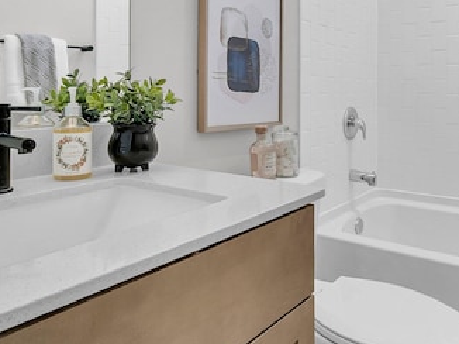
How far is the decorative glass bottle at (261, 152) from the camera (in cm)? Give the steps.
Edges: (261, 125), (264, 178)
Physical span ~ 18.8 cm
Apparent span = sqrt((264 - 261)**2 + (178 - 125)**2) = 53 px
Focal length ~ 440 px
Depth = focal length * physical span / apparent span = 440 * 18.8 / 53 = 156.1 cm
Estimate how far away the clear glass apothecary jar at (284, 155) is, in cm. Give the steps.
Edges: (283, 126), (289, 177)
Physical span ~ 19.5 cm
Apparent span = sqrt((289 - 283)**2 + (177 - 126)**2) = 51 px
Depth = focal length * physical span / apparent span = 440 * 19.5 / 51 = 168.2 cm
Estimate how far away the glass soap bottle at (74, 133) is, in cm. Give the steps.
Edges: (72, 86), (72, 180)
Physical span ~ 20.3 cm
Apparent span = 180 - 86 = 94 px
Depth = focal length * physical span / apparent span = 440 * 20.3 / 94 = 95.0 cm
